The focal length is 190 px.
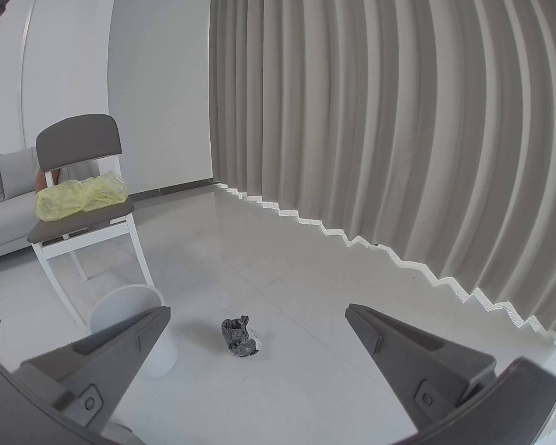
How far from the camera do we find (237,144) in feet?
5.93

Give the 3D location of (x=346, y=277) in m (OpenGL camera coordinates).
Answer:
(0.348, -0.274, -0.931)

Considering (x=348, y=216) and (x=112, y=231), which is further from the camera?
(x=348, y=216)

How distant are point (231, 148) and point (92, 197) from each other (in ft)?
5.41

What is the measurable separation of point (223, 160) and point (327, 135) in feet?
4.38

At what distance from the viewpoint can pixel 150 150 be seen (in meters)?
1.70

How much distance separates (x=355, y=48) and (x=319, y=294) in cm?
132.1

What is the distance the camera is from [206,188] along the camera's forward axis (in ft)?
7.47

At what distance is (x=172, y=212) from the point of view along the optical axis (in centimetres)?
153.6

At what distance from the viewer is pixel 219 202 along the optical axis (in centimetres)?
180.5

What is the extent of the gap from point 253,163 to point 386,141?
1.18 m

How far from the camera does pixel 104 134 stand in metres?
0.59

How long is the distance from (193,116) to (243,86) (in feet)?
2.52

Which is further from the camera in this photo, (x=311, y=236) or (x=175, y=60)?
(x=175, y=60)

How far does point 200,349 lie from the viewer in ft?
1.80

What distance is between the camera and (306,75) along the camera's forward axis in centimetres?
104.9

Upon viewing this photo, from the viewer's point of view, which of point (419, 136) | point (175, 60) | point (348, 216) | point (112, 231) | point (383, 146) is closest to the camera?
point (112, 231)

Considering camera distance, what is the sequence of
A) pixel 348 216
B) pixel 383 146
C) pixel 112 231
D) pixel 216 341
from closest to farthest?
1. pixel 112 231
2. pixel 216 341
3. pixel 383 146
4. pixel 348 216

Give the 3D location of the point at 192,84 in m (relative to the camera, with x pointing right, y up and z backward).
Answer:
(-0.955, 1.587, -1.745)

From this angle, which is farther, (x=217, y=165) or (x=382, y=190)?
(x=217, y=165)

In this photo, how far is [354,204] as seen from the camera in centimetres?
114.5

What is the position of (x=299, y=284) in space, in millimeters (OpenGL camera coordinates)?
(103, -288, -881)

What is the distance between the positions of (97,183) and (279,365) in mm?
847
